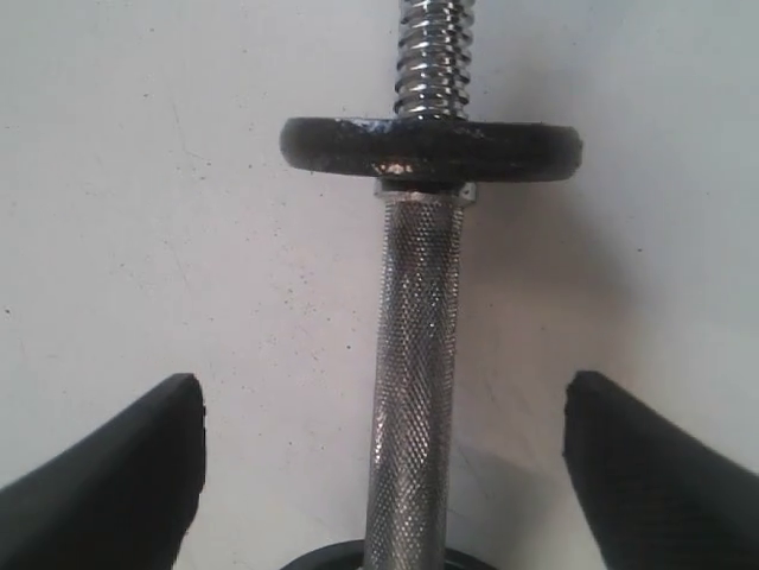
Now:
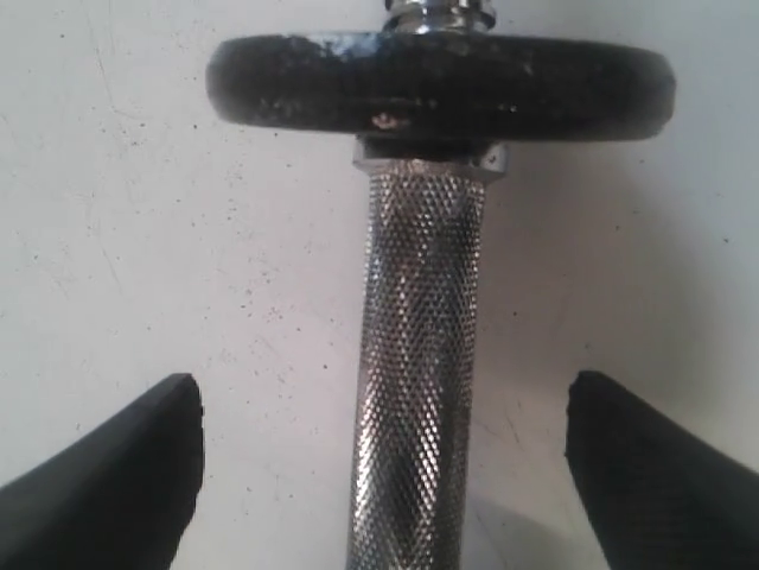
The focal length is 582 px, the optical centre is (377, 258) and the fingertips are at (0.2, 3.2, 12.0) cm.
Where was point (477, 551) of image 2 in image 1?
[466, 486]
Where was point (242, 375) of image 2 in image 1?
[285, 355]
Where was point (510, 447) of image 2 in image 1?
[488, 404]
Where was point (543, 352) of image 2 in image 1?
[513, 332]
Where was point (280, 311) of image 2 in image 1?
[314, 305]
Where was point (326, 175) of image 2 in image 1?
[349, 202]
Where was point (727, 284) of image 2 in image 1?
[641, 281]
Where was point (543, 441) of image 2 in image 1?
[513, 397]
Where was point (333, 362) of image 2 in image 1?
[355, 344]
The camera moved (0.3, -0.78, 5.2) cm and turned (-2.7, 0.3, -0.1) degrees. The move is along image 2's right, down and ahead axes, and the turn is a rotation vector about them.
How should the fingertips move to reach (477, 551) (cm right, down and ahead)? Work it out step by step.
Match in image 1: (466, 486)
Lens distortion: small
With the camera's turn undone = (466, 486) rotated by (2.7, -0.3, 0.1) degrees = (461, 455)
Parallax in y = 455 − 551 = -96 px
Pixels from centre = 455 − 258 = 197 px
Depth = (focal length × move down − pixels from centre × move ahead) / parallax = (582 × (-0.78) − 197 × 5.2) / (-96) = (-453.96 − 1024.4) / (-96) = -1478.36 / (-96) = 15.4 cm
Right of the camera = (x − centre x) × depth / focal length = (477 − 377) × 15.4 / 582 = 2.6 cm
Down from the camera = (y − centre y) × depth / focal length = (551 − 258) × 15.4 / 582 = 7.8 cm
Offset = (right, down, depth) − fingertips = (2.6, 7.8, 15.4) − (0.2, 3.2, 12.0) = (2.4, 4.6, 3.4) cm
Would closing now pinch that exact spot? no
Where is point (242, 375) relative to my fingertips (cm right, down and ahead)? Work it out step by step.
Match in image 1: (285, 355)
Lens distortion: small
With the camera's turn undone = (285, 355) rotated by (2.7, -0.3, 0.1) degrees = (282, 327)
Parallax in y = 327 − 375 = -48 px
Pixels from centre = 327 − 258 = 69 px
Depth = (focal length × move down − pixels from centre × move ahead) / parallax = (582 × (-0.78) − 69 × 5.2) / (-48) = (-453.96 − 358.8) / (-48) = -812.76 / (-48) = 16.9 cm
Right of the camera = (x − centre x) × depth / focal length = (242 − 377) × 16.9 / 582 = -3.9 cm
Down from the camera = (y − centre y) × depth / focal length = (375 − 258) × 16.9 / 582 = 3.4 cm
Offset = (right, down, depth) − fingertips = (-3.9, 3.4, 16.9) − (0.2, 3.2, 12.0) = (-4.1, 0.2, 4.9) cm
Would closing now pinch that exact spot? no
